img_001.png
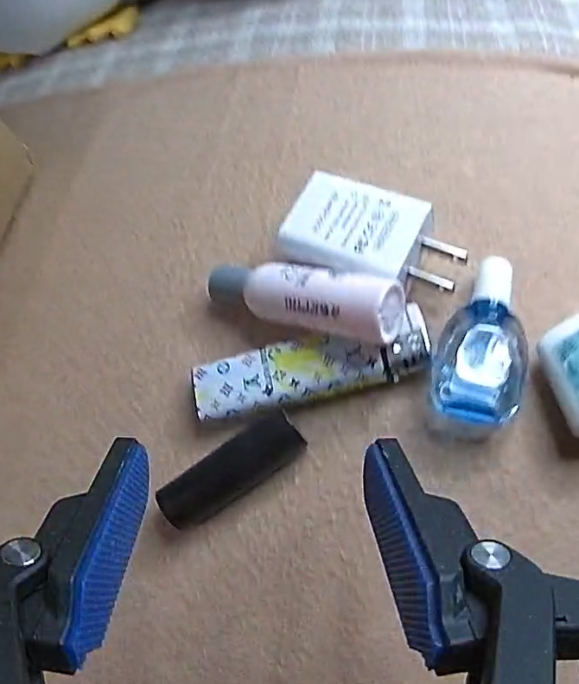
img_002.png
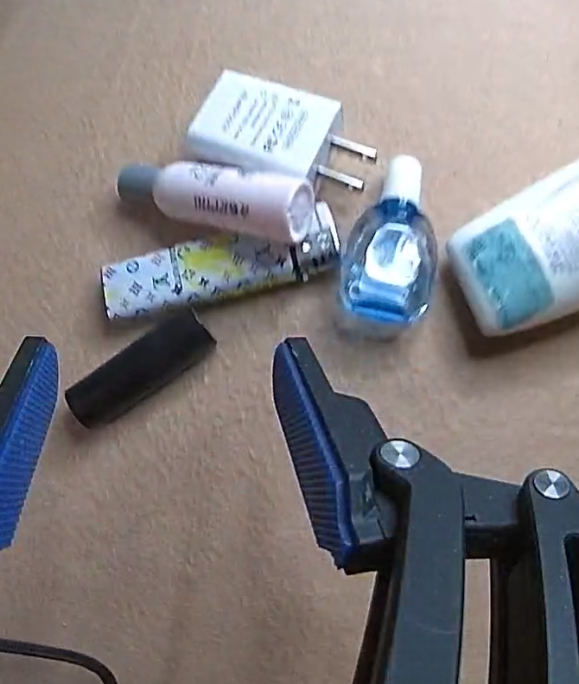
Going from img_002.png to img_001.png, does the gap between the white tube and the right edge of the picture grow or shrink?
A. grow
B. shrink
B
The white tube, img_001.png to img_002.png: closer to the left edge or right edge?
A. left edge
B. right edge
A
